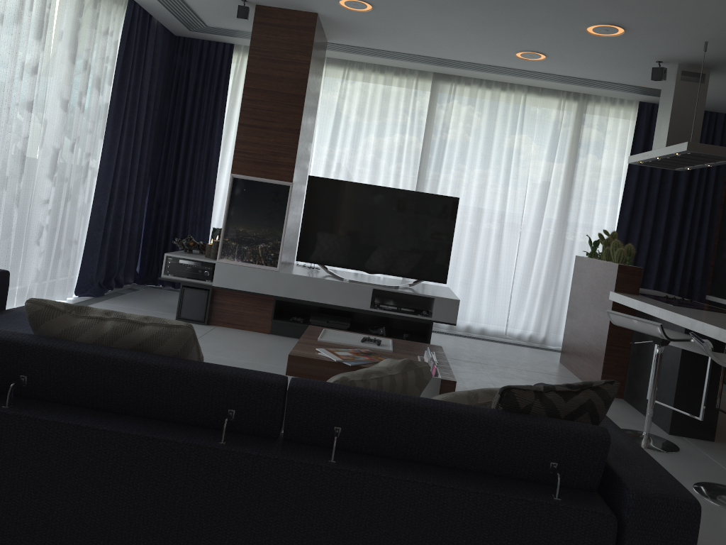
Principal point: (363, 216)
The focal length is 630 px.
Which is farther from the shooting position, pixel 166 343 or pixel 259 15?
pixel 259 15

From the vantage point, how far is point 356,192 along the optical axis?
506 cm

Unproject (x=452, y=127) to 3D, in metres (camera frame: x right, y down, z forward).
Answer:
(0.91, -0.91, 6.36)

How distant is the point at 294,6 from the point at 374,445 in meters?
3.95

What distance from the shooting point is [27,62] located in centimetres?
407

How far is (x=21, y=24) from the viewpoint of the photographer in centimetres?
387

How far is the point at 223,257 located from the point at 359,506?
11.8 feet

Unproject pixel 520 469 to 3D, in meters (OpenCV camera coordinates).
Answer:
(0.40, 0.64, 1.58)

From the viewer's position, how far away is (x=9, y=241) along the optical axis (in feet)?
13.6

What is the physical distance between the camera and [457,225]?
6365mm

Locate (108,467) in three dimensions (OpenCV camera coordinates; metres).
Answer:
(-0.62, 0.61, 1.53)

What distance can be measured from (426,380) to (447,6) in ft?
10.4

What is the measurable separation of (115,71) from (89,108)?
48 cm

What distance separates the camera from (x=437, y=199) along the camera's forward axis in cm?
503

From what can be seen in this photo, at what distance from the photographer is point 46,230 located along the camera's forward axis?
458 centimetres

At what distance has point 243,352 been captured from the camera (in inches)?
167

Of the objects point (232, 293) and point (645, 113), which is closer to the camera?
point (232, 293)

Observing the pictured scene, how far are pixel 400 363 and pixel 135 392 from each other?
0.73 m

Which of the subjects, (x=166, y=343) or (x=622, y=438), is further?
(x=622, y=438)

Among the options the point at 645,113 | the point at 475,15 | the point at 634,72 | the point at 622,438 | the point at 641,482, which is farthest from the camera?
the point at 645,113

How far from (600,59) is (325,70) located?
2.70 metres

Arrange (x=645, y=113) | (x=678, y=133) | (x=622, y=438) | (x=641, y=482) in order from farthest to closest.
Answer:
1. (x=645, y=113)
2. (x=678, y=133)
3. (x=622, y=438)
4. (x=641, y=482)

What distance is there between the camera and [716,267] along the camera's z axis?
608 cm
